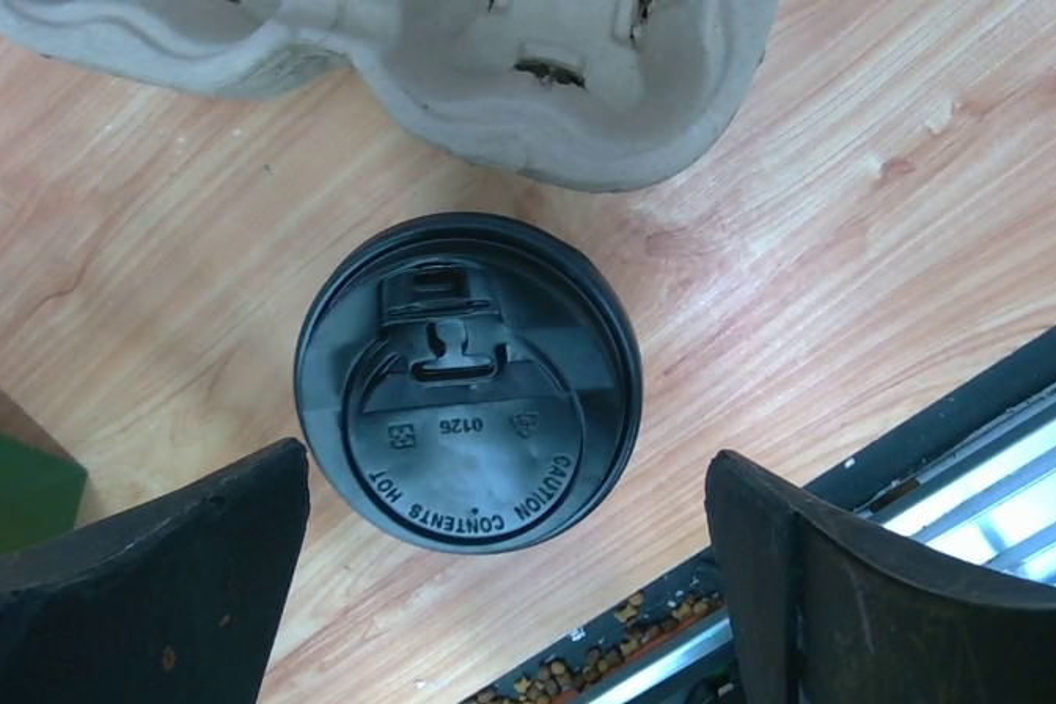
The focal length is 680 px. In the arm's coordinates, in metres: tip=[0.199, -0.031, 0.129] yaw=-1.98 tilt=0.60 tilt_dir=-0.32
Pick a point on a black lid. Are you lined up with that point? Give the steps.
Black lid: pixel (467, 370)
Going straight down, the gripper lands at: (513, 427)
Error right in the picture ≈ -0.011 m
Error up in the picture ≈ 0.015 m
Picture right, in the arm's axes = (cos(yaw), sin(yaw)) = (cos(-1.98), sin(-1.98)) = (-0.398, -0.917)
Picture up, in the arm's axes = (-sin(yaw), cos(yaw)) = (0.917, -0.398)
Move = error right × picture right + error up × picture up = -0.011 × (-0.398, -0.917) + 0.015 × (0.917, -0.398) = (0.018, 0.004) m
Target = tip + move = (0.199, -0.031) + (0.018, 0.004) = (0.217, -0.027) m
Distance to move = √(0.018² + 0.004²) = 0.018 m
Lined up (within 0.02 m)? 0.018 < 0.02, so yes
